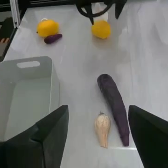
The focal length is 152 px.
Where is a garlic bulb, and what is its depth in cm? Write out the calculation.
Pixel: (102, 128)
Edge pixels: (99, 143), (104, 113)
Size in the image = √((104 - 99)² + (143 - 113)²) = 30 px
True size ≈ 6.2 cm
Distance = focal length × true size / size in the image = 152 × 6.2 / 30 = 31.4 cm
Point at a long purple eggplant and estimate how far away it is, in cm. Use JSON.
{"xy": [114, 110], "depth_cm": 32.2}
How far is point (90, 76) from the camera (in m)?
0.406
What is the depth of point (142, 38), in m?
0.452
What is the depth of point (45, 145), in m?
0.062
